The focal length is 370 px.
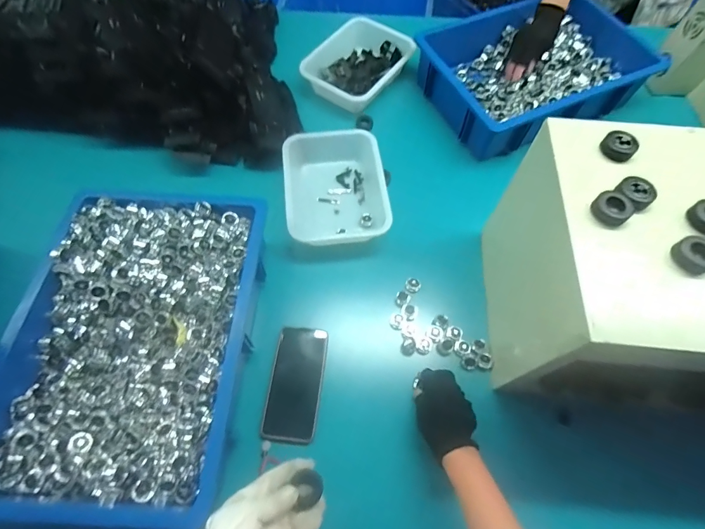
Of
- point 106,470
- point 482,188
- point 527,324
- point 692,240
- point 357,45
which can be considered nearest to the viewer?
point 692,240

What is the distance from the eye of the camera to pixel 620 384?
56.0cm

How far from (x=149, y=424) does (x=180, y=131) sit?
55.8cm

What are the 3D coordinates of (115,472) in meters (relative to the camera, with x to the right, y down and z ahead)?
(-0.291, 0.255, 0.461)

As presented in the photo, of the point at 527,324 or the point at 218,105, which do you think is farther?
the point at 218,105

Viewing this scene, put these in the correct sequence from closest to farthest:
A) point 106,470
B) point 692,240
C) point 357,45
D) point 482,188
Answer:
1. point 692,240
2. point 106,470
3. point 482,188
4. point 357,45

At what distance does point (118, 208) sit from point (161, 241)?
3.97 inches

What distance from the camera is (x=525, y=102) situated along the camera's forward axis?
86.0 cm

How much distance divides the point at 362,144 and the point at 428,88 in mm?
264

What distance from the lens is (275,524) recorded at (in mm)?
392

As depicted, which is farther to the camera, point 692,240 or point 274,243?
point 274,243

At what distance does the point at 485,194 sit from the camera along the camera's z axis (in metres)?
0.826

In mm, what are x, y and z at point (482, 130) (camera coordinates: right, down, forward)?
(266, -273, 764)

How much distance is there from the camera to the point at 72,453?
1.609ft

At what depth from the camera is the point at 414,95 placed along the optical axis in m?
0.928

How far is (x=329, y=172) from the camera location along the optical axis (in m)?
0.790

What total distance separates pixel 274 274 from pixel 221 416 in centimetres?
31.2

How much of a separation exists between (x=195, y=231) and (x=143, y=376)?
226 millimetres

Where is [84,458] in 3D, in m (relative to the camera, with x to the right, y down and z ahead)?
(-0.351, 0.253, 0.490)

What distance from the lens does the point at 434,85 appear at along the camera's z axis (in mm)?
867

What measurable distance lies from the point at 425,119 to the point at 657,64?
1.679ft

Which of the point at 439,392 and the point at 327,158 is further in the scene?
the point at 327,158

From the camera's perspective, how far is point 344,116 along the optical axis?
37.29 inches
